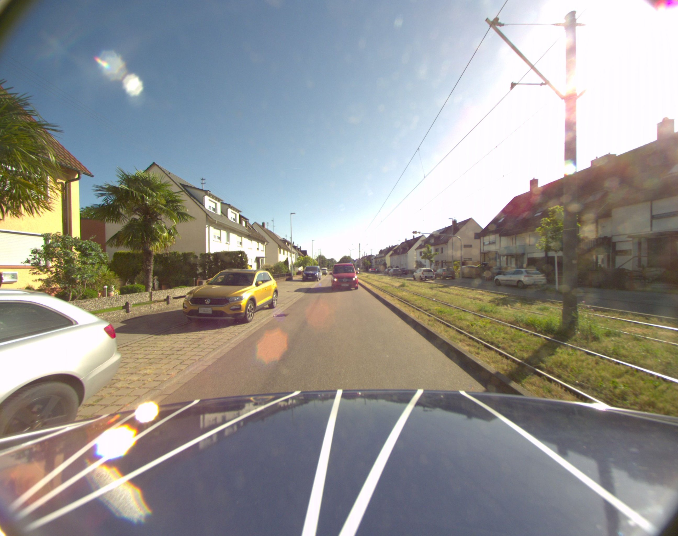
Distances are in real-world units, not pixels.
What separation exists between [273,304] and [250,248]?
25.5 meters

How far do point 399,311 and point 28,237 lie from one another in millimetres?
14457

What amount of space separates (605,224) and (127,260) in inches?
1463

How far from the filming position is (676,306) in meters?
9.43

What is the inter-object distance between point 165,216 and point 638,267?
98.8 feet

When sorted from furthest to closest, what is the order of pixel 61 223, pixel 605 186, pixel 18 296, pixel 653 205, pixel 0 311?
1. pixel 605 186
2. pixel 653 205
3. pixel 61 223
4. pixel 18 296
5. pixel 0 311

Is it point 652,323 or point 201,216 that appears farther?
point 201,216

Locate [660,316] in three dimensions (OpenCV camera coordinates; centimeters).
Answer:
(1019, 144, 758)

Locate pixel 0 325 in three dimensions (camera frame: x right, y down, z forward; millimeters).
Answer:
(-2816, 451, 1971)

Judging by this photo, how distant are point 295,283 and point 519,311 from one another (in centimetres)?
1928

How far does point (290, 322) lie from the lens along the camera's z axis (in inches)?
304

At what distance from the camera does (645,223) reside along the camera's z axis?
17725 mm

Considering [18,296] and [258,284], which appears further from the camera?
[18,296]

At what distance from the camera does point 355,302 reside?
36.2 feet

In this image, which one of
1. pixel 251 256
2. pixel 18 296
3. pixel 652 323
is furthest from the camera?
pixel 251 256

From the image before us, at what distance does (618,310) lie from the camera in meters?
8.57

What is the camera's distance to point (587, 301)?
35.6 ft

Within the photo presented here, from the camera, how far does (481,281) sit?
80.7 ft

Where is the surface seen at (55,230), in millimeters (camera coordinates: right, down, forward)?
(-12123, -1700, 10136)

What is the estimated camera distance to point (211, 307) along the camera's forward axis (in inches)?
244

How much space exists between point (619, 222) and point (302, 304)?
1037 inches

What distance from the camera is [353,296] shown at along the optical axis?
13247 millimetres

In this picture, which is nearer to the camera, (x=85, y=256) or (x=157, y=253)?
(x=85, y=256)
